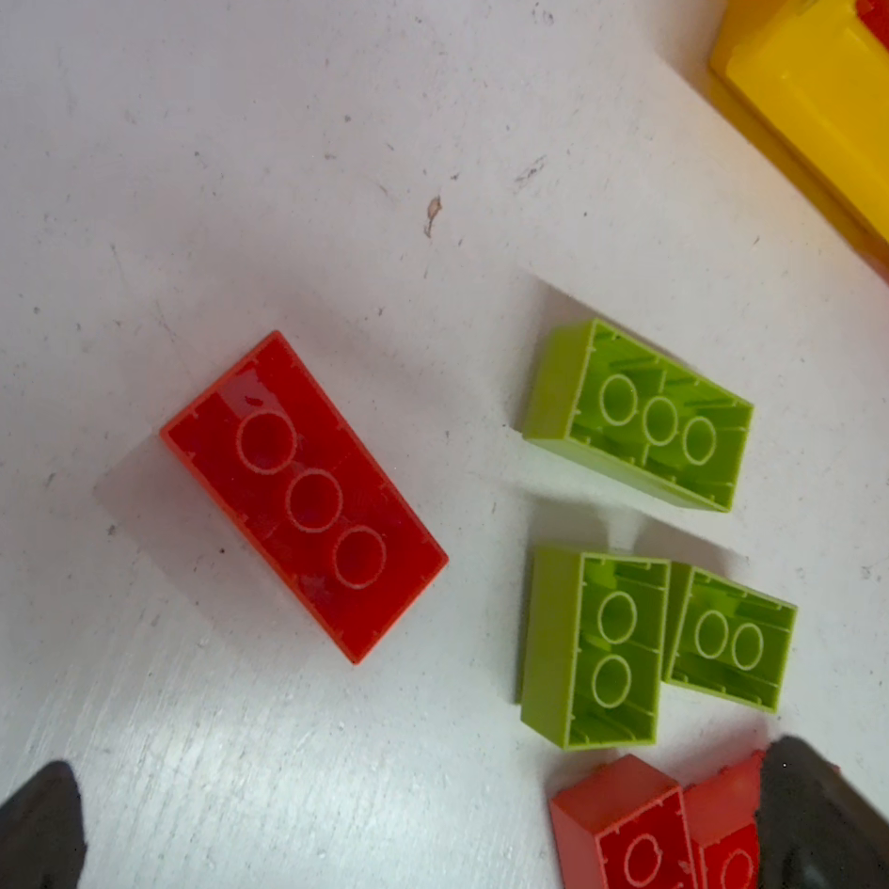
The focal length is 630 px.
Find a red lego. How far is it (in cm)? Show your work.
Position in the image: (263, 438)
Edge pixels: (217, 381), (408, 606)
Size in pixels = sqrt((408 - 217)**2 + (606 - 381)**2) = 295 px
Real size ~ 6.3 cm
Depth = focal length * real size / size in pixels = 630 * 6.3 / 295 = 13.5 cm
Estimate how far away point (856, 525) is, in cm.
24.4
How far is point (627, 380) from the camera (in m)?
0.172
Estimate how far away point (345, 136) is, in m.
0.163
